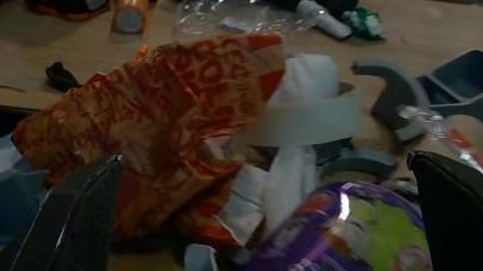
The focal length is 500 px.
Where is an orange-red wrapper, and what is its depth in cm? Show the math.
Location: (162, 110)
Opposite edges: (142, 235), (151, 52)
Apparent size = √((151 - 142)² + (235 - 52)²) = 183 px
Actual size ≈ 8.6 cm
Distance from the camera = focal length · actual size / apparent size = 500 · 8.6 / 183 = 23.5 cm
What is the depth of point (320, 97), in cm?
28.4
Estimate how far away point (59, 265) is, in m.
0.073
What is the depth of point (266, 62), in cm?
23.9
